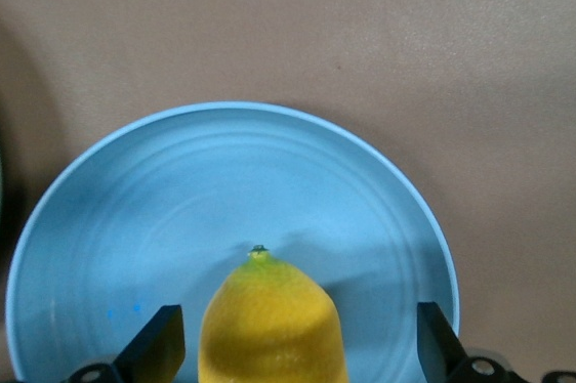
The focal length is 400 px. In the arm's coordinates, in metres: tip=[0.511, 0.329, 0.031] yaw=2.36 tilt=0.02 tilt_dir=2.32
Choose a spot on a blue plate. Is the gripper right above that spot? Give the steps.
Blue plate: at (336, 193)
Where the gripper would land: (301, 308)
Gap right in the image: about 0.016 m
Gap up in the image: about 0.044 m
Image right, in the arm's axes = (cos(yaw), sin(yaw)) = (cos(2.36), sin(2.36)) = (-0.710, 0.704)
Image up, in the arm's axes = (-sin(yaw), cos(yaw)) = (-0.704, -0.710)
Move = gap right * image right + gap up * image up = 0.016 * (-0.710, 0.704) + 0.044 * (-0.704, -0.710) = (-0.042, -0.020) m
Target = tip + move = (0.511, 0.329) + (-0.042, -0.020) = (0.469, 0.309) m
Length of the move = sqrt((-0.042)^2 + (-0.020)^2) = 0.047 m
Lined up (within 0.02 m)? 0.047 >= 0.02, so no
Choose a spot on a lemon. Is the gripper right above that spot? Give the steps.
Lemon: at (272, 337)
Where the gripper would land: (301, 308)
Gap right in the image: about -0.010 m
Gap up in the image: about -0.001 m
Image right, in the arm's axes = (cos(yaw), sin(yaw)) = (cos(2.36), sin(2.36)) = (-0.710, 0.704)
Image up, in the arm's axes = (-sin(yaw), cos(yaw)) = (-0.704, -0.710)
Move = gap right * image right + gap up * image up = -0.010 * (-0.710, 0.704) + (-0.001) * (-0.704, -0.710) = (0.008, -0.006) m
Target = tip + move = (0.511, 0.329) + (0.008, -0.006) = (0.519, 0.323) m
Length of the move = sqrt(0.008^2 + (-0.006)^2) = 0.010 m
Lined up (within 0.02 m)? 0.010 < 0.02, so yes
